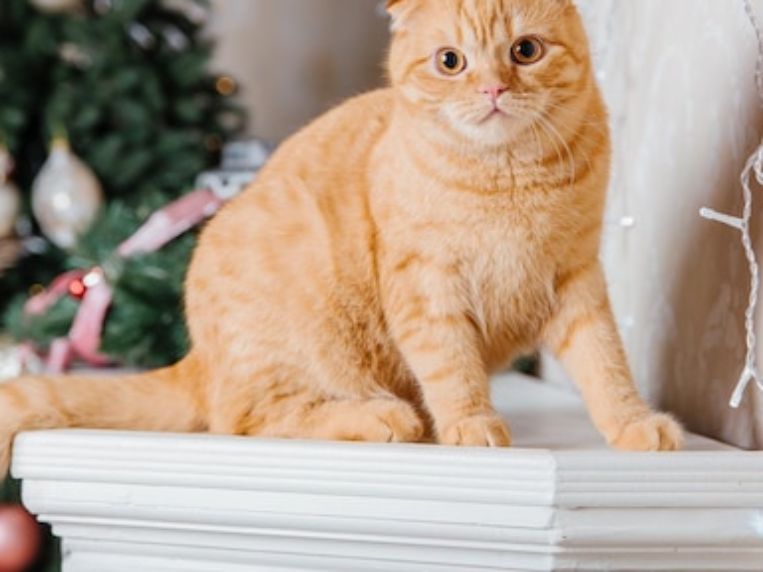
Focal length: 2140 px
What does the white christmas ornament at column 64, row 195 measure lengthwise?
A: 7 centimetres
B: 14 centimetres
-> B
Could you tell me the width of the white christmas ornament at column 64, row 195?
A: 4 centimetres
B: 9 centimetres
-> B
